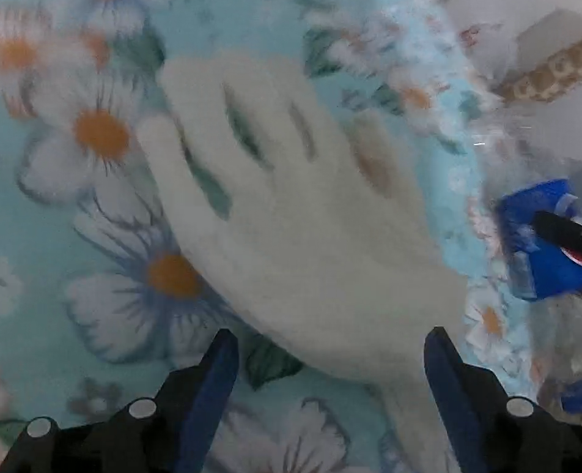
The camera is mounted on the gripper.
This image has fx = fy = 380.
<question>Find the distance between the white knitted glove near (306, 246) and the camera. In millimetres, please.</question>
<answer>The white knitted glove near (306, 246) appears at a camera distance of 157 millimetres.</answer>
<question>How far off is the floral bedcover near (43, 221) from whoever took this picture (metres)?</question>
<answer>The estimated depth of the floral bedcover near (43, 221) from the camera is 0.112 metres.</answer>
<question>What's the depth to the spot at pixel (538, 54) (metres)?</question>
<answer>Looking through the camera, the spot at pixel (538, 54) is about 1.274 metres away.</answer>
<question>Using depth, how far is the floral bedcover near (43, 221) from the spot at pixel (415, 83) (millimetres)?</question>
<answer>The segment joining the floral bedcover near (43, 221) and the spot at pixel (415, 83) has a length of 255 millimetres.</answer>
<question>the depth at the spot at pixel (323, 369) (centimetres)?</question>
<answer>The camera sees the spot at pixel (323, 369) at a depth of 14.4 centimetres.</answer>
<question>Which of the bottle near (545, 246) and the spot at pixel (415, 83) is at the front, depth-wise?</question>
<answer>Of the bottle near (545, 246) and the spot at pixel (415, 83), nearest the camera position is the bottle near (545, 246).</answer>
